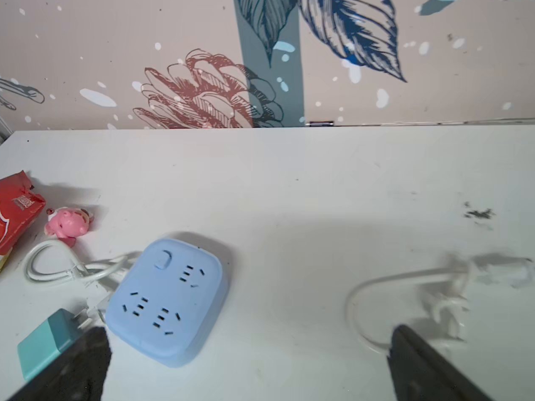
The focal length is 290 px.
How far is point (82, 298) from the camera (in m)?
0.315
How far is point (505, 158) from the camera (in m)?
0.342
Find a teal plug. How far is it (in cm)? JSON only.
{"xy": [58, 331], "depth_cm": 26.8}
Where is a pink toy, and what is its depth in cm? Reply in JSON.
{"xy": [69, 220], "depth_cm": 34.9}
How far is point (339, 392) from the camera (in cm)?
22.5
